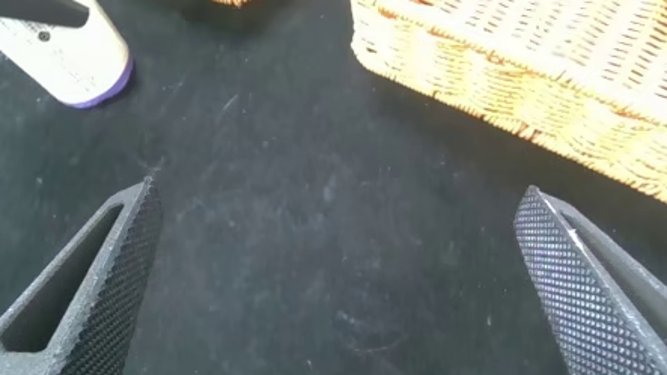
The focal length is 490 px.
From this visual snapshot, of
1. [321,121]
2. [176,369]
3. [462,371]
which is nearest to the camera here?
[462,371]

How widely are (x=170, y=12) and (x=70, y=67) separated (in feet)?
0.31

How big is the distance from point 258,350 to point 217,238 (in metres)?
0.07

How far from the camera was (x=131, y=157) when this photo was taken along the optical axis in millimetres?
329

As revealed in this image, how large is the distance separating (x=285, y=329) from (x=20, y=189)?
0.723 ft

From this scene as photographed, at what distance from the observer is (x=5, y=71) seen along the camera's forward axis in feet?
1.24

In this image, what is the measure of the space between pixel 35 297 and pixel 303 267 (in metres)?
0.21

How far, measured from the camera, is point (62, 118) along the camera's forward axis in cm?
35.1

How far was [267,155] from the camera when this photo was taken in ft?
1.03

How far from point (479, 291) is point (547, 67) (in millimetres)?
116

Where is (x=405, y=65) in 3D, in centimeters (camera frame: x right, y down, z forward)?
(4.2, -7.2, 30.1)

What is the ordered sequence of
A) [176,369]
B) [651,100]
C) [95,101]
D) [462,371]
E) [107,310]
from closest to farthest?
[107,310] → [651,100] → [462,371] → [176,369] → [95,101]

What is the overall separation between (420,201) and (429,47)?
0.08m

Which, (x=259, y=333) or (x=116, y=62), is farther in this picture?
(x=116, y=62)

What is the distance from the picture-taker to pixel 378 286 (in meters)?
0.27

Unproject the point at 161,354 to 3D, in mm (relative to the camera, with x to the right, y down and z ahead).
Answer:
(-101, 98, 274)

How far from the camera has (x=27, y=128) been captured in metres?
0.35

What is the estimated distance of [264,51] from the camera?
346mm

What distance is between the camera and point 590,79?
8.93 inches

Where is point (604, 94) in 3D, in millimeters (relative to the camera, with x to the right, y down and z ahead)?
(118, -40, 225)

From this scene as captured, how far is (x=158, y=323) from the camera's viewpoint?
0.28 metres

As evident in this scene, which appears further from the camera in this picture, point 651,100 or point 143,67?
point 143,67

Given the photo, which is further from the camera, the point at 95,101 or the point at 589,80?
the point at 95,101
